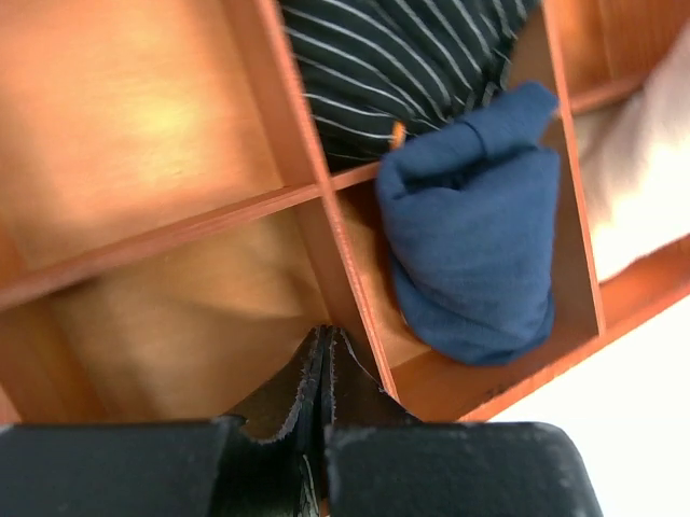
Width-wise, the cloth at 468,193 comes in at 4.9 centimeters.
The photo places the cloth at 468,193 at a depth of 11.5 centimeters.
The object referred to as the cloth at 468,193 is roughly 8.2 centimeters long.
